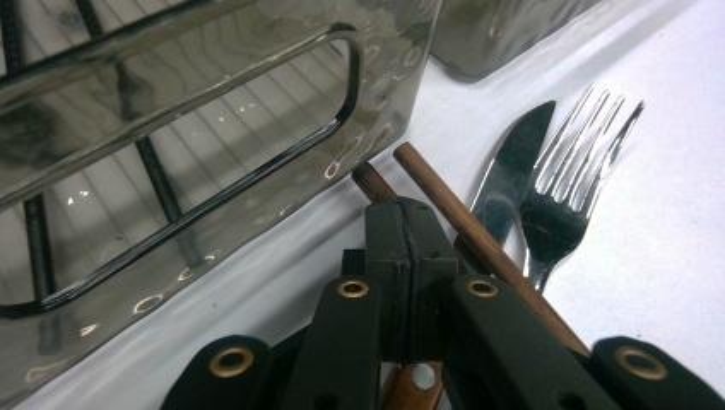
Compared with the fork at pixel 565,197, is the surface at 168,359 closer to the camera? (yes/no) Yes
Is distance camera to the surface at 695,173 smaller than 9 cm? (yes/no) No
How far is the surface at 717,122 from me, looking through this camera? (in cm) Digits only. 15.4
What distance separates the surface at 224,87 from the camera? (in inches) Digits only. 2.5
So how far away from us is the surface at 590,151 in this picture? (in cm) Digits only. 14.3
